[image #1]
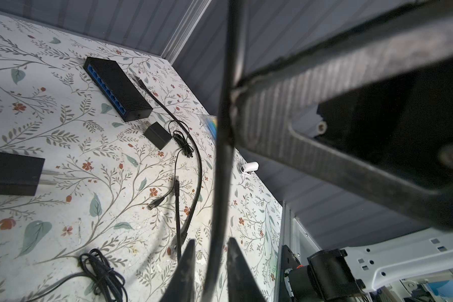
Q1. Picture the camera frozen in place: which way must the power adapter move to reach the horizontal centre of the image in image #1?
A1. Right.

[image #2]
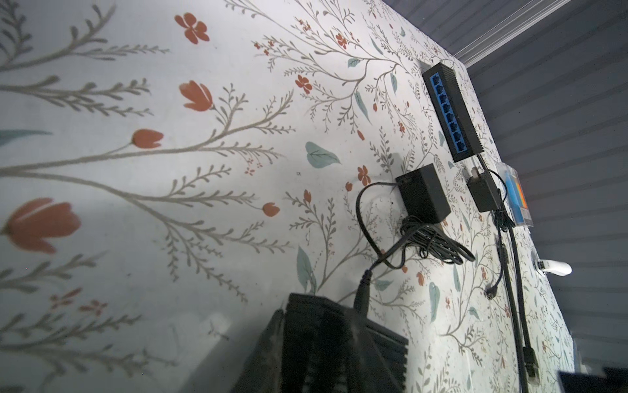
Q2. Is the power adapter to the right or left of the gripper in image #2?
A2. Right.

